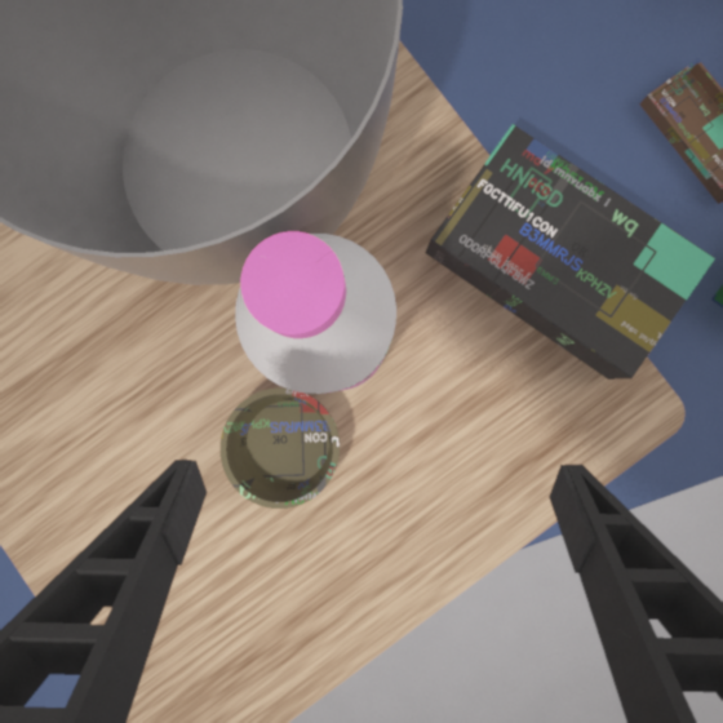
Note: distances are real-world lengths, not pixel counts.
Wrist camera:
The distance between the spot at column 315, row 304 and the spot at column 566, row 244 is 0.214 meters.
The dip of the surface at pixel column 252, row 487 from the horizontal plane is 82°.
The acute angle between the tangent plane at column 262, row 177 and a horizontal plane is 0°.
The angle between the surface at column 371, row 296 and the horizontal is 62°.
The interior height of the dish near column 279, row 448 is 0.029 meters.
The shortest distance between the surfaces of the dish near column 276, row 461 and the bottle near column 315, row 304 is 0.006 meters.
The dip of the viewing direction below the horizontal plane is 87°.
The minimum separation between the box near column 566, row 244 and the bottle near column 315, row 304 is 0.052 meters.
